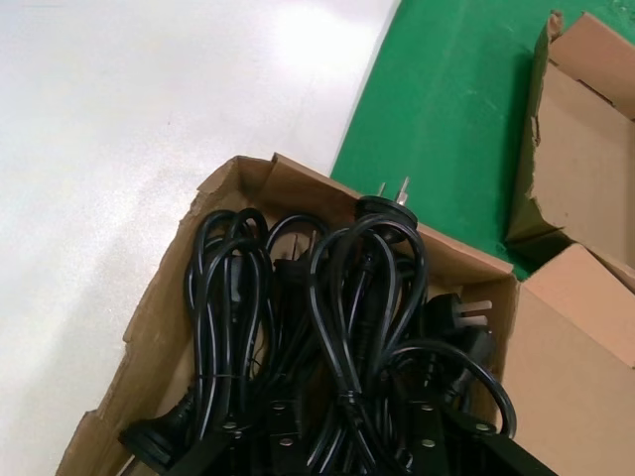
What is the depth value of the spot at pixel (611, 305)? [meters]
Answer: 0.302 meters
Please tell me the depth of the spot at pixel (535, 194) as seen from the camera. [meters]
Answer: 0.302 meters
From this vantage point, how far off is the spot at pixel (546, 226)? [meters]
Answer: 0.292 meters
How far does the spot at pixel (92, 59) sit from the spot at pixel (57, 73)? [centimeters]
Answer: 2.5 centimeters
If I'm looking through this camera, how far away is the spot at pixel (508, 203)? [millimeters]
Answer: 350 millimeters
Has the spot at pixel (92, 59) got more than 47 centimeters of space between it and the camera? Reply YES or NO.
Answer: NO
